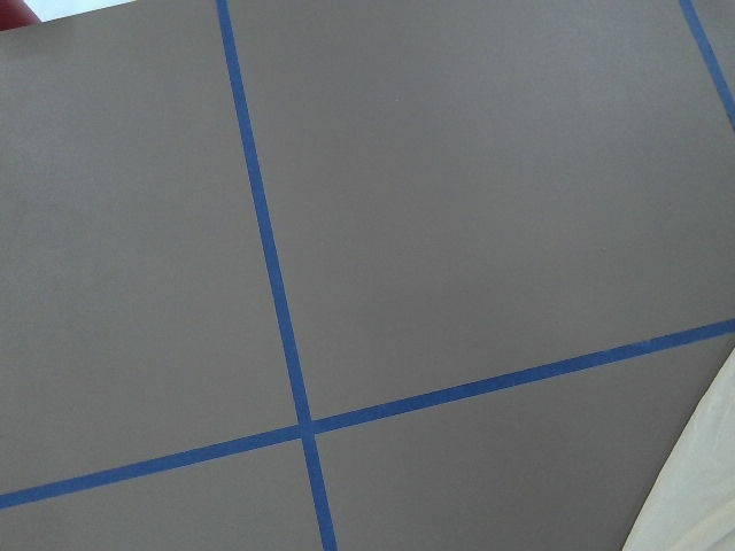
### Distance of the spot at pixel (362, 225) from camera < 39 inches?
Yes

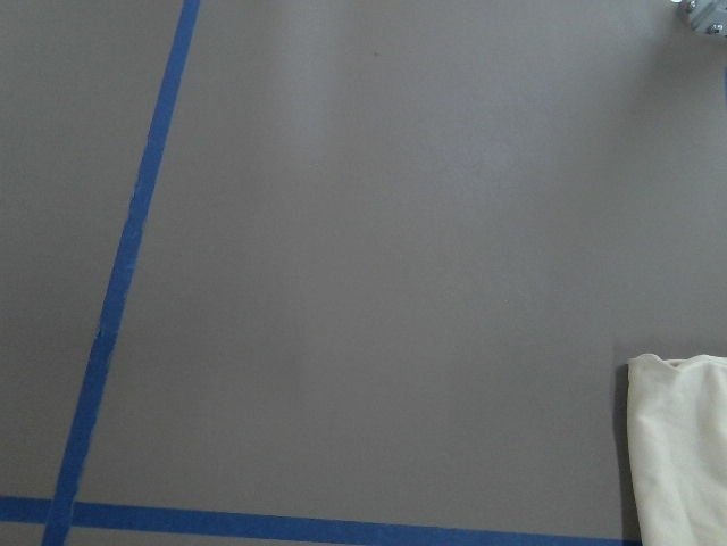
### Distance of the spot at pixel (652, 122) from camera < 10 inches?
No

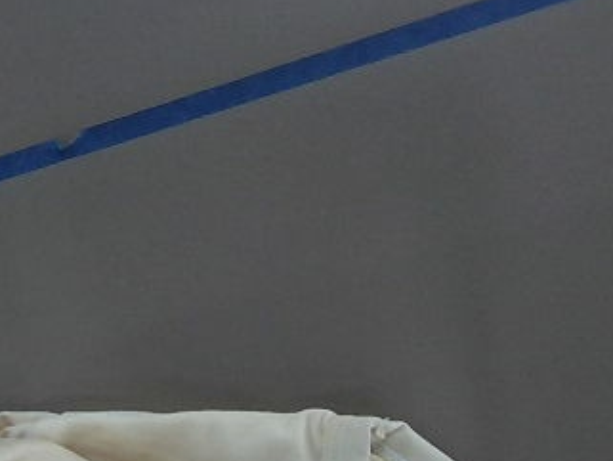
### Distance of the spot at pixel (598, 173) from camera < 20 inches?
Yes

